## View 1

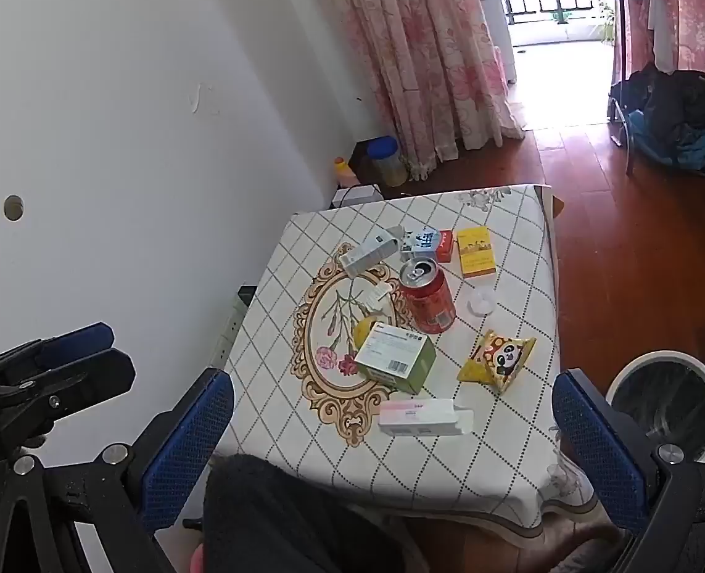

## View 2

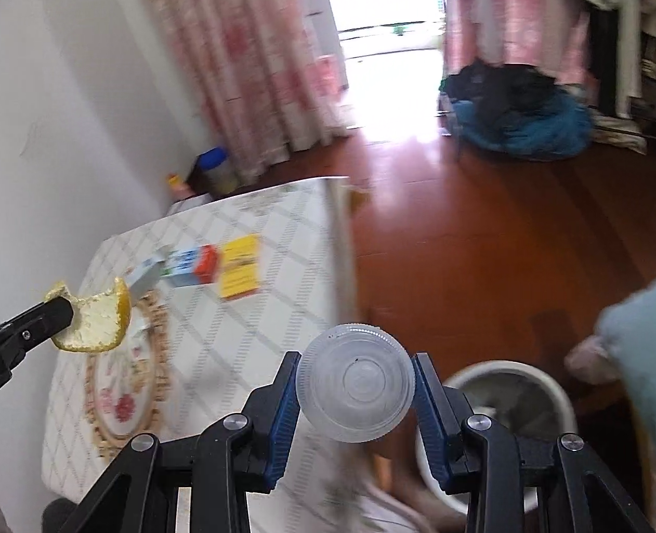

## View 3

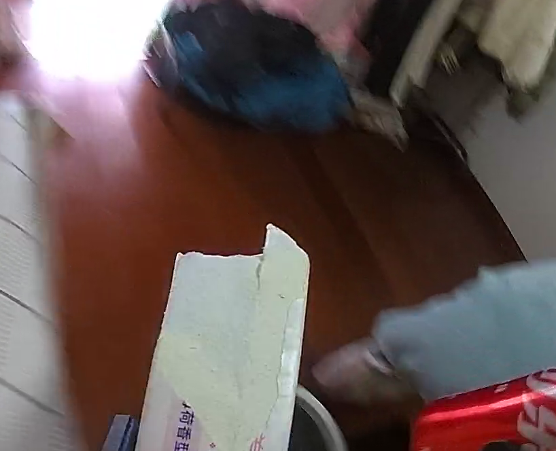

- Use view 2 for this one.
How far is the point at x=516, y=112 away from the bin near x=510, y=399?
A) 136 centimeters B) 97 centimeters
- B) 97 centimeters
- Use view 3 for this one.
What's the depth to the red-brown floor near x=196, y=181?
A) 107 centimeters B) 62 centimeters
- A) 107 centimeters
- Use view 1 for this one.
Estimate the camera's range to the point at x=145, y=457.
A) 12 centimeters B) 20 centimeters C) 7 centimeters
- C) 7 centimeters
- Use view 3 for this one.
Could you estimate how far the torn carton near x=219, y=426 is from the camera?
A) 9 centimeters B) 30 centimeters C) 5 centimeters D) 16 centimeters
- A) 9 centimeters
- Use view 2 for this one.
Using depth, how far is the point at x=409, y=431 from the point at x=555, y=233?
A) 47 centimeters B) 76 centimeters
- B) 76 centimeters
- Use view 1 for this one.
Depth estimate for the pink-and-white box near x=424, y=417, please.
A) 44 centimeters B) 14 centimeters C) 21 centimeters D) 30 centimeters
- A) 44 centimeters
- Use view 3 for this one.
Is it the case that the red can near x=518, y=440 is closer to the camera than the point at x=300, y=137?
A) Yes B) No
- A) Yes
